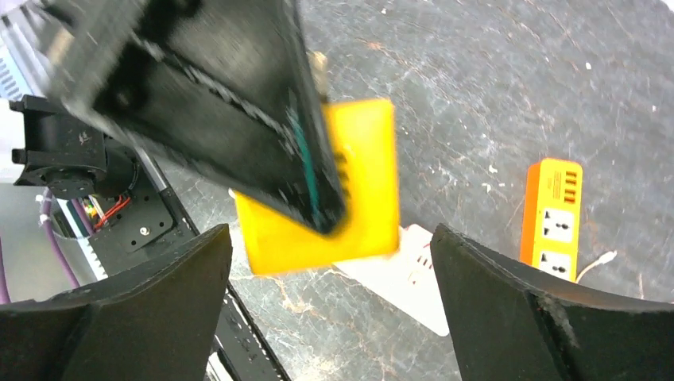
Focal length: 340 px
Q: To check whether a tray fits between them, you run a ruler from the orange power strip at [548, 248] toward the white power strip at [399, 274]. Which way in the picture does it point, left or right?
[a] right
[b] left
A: [b] left
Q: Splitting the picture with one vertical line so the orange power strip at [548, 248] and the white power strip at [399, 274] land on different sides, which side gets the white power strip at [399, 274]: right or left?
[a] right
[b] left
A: [b] left
